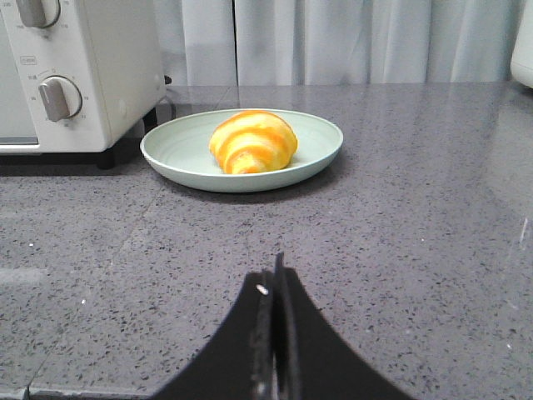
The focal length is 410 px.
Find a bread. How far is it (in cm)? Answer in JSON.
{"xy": [254, 142], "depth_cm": 35.6}
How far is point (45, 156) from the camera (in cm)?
41.6
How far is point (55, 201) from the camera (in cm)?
35.0
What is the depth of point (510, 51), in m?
0.706
